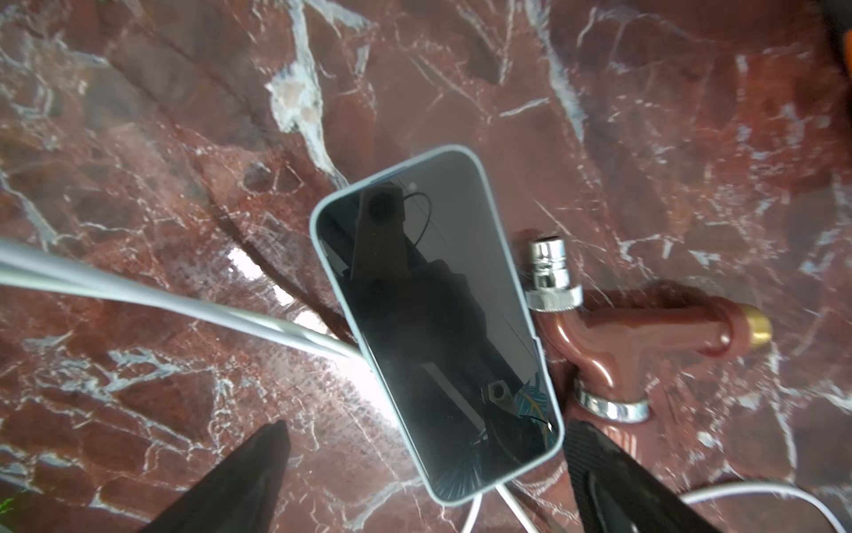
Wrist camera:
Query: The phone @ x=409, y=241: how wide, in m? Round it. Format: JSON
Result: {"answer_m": 0.07}
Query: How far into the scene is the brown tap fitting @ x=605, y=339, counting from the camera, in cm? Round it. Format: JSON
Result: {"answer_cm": 13}
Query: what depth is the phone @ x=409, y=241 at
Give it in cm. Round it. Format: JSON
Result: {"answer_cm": 12}
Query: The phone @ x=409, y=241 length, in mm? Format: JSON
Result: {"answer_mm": 151}
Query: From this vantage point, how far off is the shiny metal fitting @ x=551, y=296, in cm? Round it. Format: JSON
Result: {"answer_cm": 13}
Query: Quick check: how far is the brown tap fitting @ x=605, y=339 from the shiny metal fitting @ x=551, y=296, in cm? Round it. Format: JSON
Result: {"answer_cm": 3}
